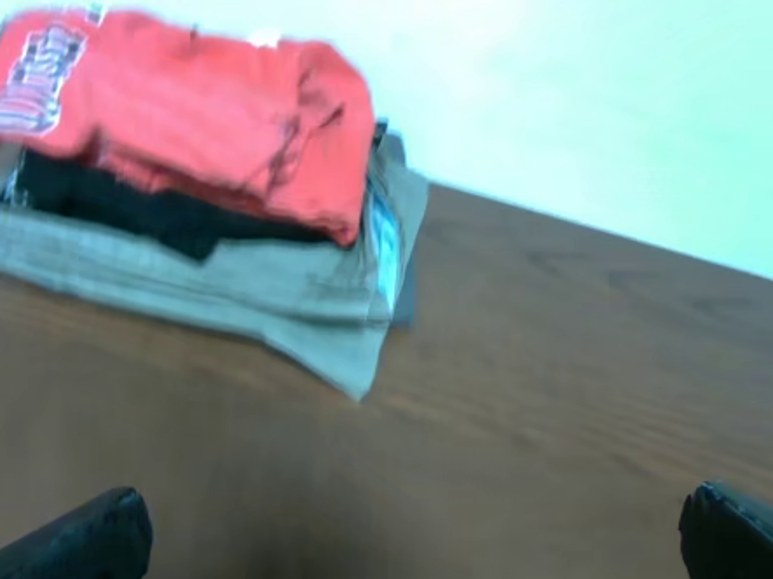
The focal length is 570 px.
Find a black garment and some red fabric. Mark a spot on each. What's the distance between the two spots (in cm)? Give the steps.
Black garment: at (61, 189), depth ≈ 33.8 cm
Red fabric: at (225, 121), depth ≈ 35.6 cm
Offset in the image plane ≈ 10.4 cm
Depth offset = 35.6 - 33.8 = 1.8 cm
Distance = √(offset in the image plane² + depth offset²) = √(10.4² + 1.8²) = 10.6 cm
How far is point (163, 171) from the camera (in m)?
0.348
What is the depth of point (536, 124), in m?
0.594
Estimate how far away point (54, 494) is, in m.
0.285
